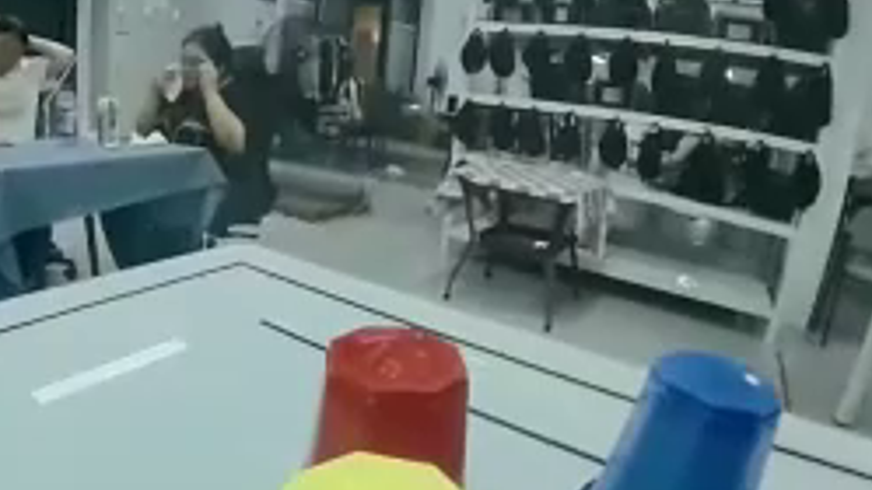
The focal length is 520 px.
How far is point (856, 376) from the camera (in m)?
1.592
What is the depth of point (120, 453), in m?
0.221
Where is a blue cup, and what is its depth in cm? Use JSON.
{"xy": [677, 484], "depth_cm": 16.2}
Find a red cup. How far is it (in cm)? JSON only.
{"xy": [397, 390], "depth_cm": 15.6}
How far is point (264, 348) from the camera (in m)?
0.332
